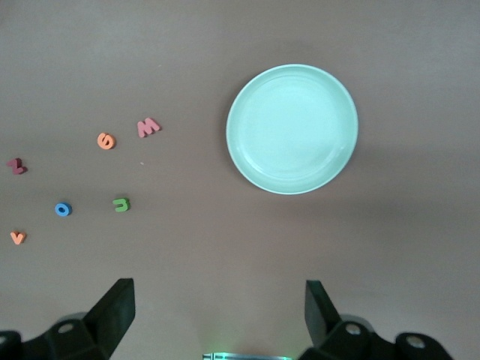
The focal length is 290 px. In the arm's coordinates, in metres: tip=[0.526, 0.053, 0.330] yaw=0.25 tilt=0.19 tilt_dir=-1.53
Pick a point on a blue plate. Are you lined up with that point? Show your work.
Blue plate: at (292, 123)
Where the gripper would land: (240, 160)
Error right in the picture ≈ 0.082 m
Error up in the picture ≈ 0.057 m
Picture right, in the arm's axes = (cos(yaw), sin(yaw)) = (cos(0.25), sin(0.25)) = (0.969, 0.247)
Picture up, in the arm's axes = (-sin(yaw), cos(yaw)) = (-0.247, 0.969)
Move = error right × picture right + error up × picture up = 0.082 × (0.969, 0.247) + 0.057 × (-0.247, 0.969) = (0.065, 0.075) m
New position = tip + move = (0.526, 0.053) + (0.065, 0.075) = (0.591, 0.128) m
Distance to move = √(0.065² + 0.075²) = 0.099 m
Lined up (within 0.02 m)? 0.099 ≥ 0.02, so no
